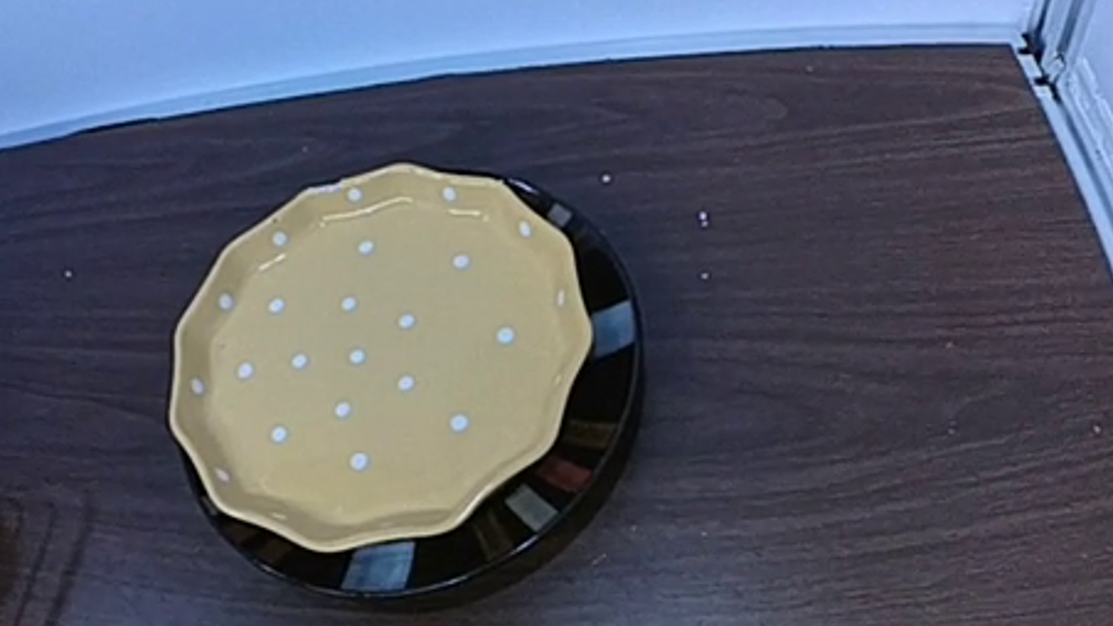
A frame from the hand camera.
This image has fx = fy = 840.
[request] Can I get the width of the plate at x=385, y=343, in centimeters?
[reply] 19.1
